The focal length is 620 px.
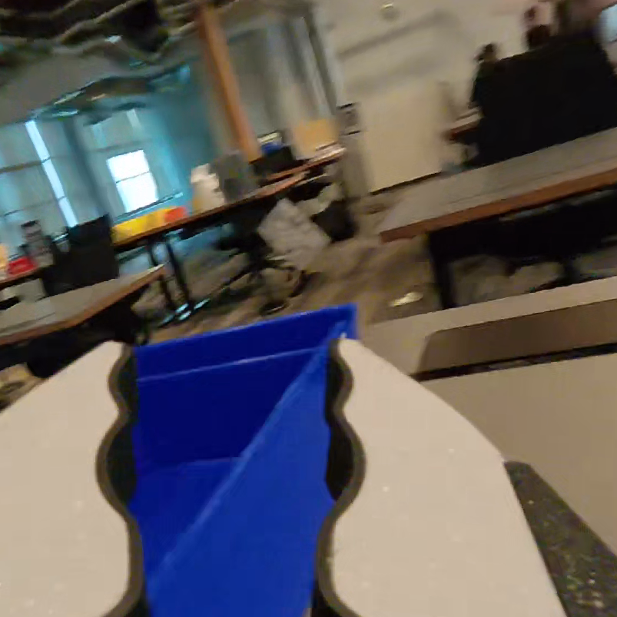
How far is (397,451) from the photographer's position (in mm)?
97

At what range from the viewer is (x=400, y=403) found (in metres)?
0.11

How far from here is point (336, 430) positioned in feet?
0.33

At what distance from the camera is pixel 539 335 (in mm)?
540

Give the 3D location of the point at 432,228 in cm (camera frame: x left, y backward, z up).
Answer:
(-31.1, -174.8, 18.3)

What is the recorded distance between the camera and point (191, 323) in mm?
4868

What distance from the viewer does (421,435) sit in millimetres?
101

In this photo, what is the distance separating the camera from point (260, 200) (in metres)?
4.61

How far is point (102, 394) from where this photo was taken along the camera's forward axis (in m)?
0.10

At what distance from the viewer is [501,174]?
6.807ft
